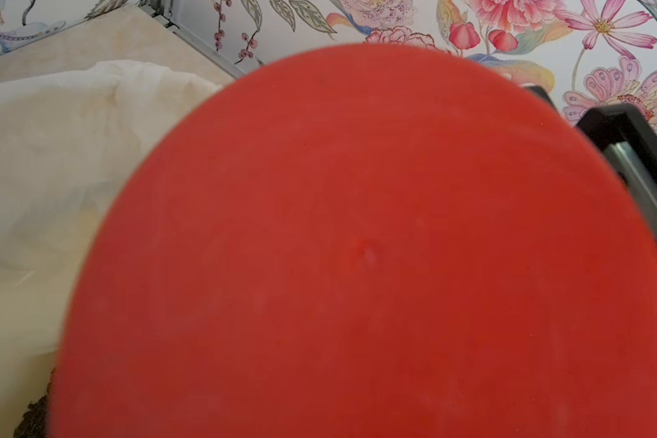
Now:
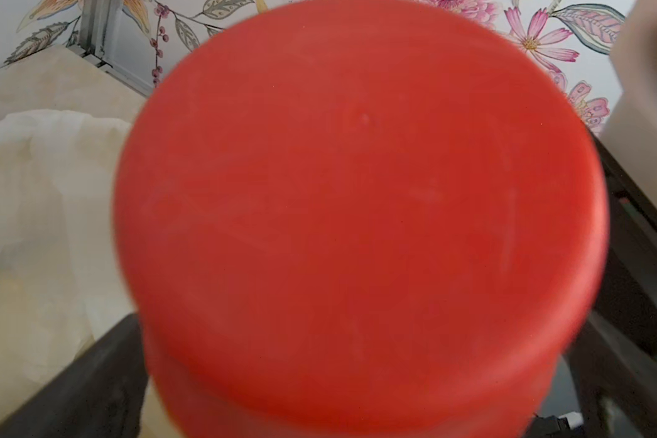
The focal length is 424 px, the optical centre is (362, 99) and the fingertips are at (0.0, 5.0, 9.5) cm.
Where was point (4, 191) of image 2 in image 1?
[92, 133]
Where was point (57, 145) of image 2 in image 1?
[139, 94]
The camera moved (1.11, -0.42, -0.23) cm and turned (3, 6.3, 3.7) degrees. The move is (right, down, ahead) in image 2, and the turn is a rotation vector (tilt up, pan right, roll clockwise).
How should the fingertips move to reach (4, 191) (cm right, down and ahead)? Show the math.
Match in image 1: (92, 133)
Lens distortion: small
Corrected for the turn = (92, 133) rotated by (-3, -6.3, -3.7) degrees = (23, 180)
Shift in x = 23 - 4 = 19 px
Pixels from centre = 23 - 362 = -339 px
Depth = (focal length × move right - pixels from centre × move ahead) / shift = (424 × 1.11 - (-339) × (-0.23)) / 19 = (470.64 - 77.97) / 19 = 392.67 / 19 = 20.7 cm
Right of the camera ≈ -17.5 cm
Down from the camera ≈ 4.2 cm
From the fingertips = (right, down, depth) - fingertips = (-17.5, 4.2, 20.7) - (0.0, 5.0, 9.5) = (-17.5, -0.8, 11.2) cm
Between the fingers? no
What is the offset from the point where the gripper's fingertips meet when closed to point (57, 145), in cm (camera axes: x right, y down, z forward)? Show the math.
Match in image 1: (139, 94)
Lens distortion: small
Corrected for the turn = (139, 94) rotated by (-3, -6.3, -3.7) degrees = (76, 134)
Shift in x = 76 - 57 = 19 px
Pixels from centre = 76 - 362 = -286 px
Depth = (focal length × move right - pixels from centre × move ahead) / shift = (424 × 1.11 - (-286) × (-0.23)) / 19 = (470.64 - 65.78) / 19 = 404.86 / 19 = 21.3 cm
Right of the camera = (x - centre x) × depth / focal length = (57 - 362) × 21.3 / 424 = -15.3 cm
Down from the camera = (y - centre y) × depth / focal length = (145 - 99) × 21.3 / 424 = 2.3 cm
From the fingertips = (right, down, depth) - fingertips = (-15.3, 2.3, 21.3) - (0.0, 5.0, 9.5) = (-15.3, -2.7, 11.8) cm
Between the fingers? no
